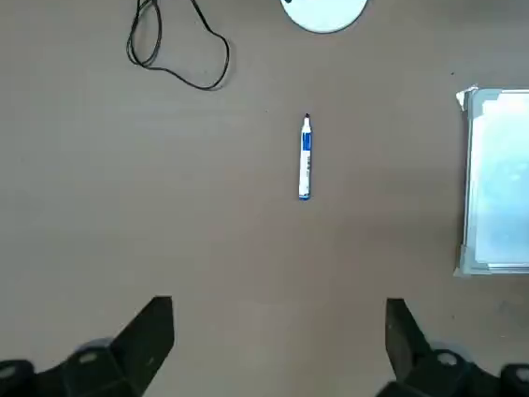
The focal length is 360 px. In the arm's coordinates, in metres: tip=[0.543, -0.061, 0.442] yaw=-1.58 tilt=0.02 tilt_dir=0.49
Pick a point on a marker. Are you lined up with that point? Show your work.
Marker: at (306, 129)
Where the gripper would land: (303, 188)
Gap right in the image ≈ 0.005 m
Gap up in the image ≈ 0.094 m
Image right, in the arm's axes = (cos(yaw), sin(yaw)) = (cos(-1.58), sin(-1.58)) = (-0.009, -1.000)
Image up, in the arm's axes = (-sin(yaw), cos(yaw)) = (1.000, -0.009)
Move = gap right · image right + gap up · image up = 0.005 · (-0.009, -1.000) + 0.094 · (1.000, -0.009) = (0.094, -0.006) m
New position = tip + move = (0.543, -0.061) + (0.094, -0.006) = (0.637, -0.067) m
Length of the move = √(0.094² + (-0.006)²) = 0.094 m
Lined up (within 0.02 m)? 0.094 ≥ 0.02, so no
